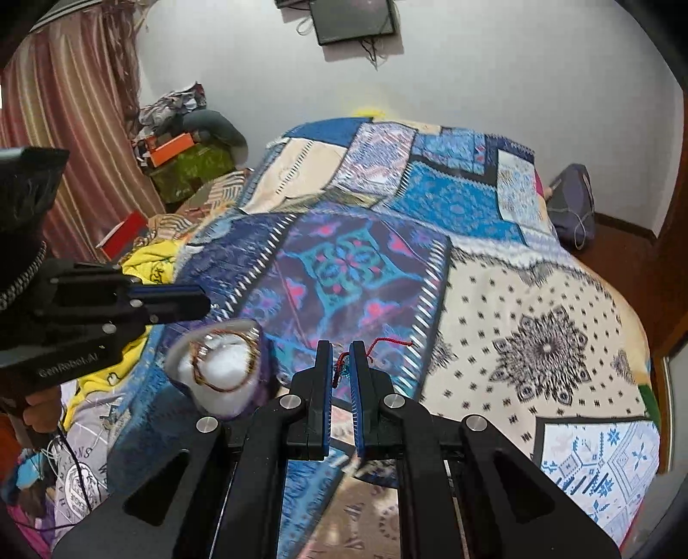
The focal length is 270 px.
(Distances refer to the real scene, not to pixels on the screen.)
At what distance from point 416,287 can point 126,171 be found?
2.016 m

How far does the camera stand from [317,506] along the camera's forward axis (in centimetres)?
13.8

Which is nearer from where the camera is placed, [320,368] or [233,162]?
[320,368]

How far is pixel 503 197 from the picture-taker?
0.504m

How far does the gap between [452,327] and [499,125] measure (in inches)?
53.84

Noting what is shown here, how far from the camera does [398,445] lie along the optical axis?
0.065m

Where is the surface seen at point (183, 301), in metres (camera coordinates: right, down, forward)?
(-0.089, 0.010, 0.138)

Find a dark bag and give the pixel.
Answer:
(574, 201)

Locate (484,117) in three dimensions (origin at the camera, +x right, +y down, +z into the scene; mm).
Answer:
(763, -856, 1001)

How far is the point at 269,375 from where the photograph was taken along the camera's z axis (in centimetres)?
22.0

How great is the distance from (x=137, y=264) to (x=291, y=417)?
0.642 metres

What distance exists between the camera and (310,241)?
320 mm

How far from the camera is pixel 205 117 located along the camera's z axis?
1.265 meters

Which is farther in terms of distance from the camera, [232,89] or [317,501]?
[232,89]

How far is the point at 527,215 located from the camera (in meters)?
0.460

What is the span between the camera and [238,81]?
1.230 m

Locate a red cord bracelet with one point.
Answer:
[389, 341]

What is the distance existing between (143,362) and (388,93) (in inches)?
58.01
